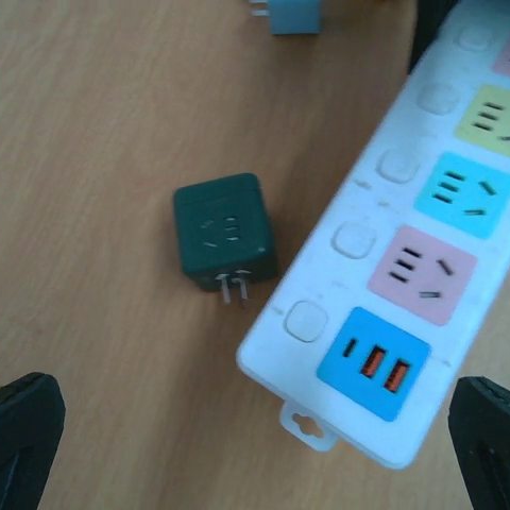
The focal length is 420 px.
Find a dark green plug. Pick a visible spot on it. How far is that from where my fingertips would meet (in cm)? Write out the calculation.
Where the fingertips would meet: pixel (256, 399), depth ≈ 9.5 cm
Dark green plug: pixel (225, 236), depth ≈ 24.4 cm
Forward = object depth - fingertip depth = 24.4 - 9.5 = 14.9 cm
Right of the fingertips ≈ -1.7 cm
Down from the fingertips ≈ -4.3 cm
Distance = √(forward² + right² + down²) = √(14.9² + (-1.7)² + (-4.3)²) = 15.6 cm
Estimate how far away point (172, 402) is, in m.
0.27
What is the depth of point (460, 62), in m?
0.20
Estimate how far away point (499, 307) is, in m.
0.27
